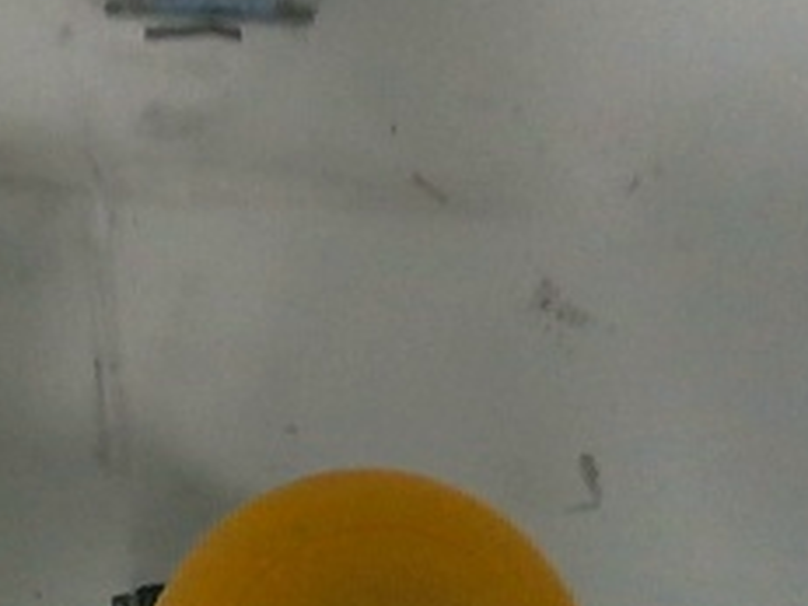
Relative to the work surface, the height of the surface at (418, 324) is 0mm.
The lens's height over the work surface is 194mm.
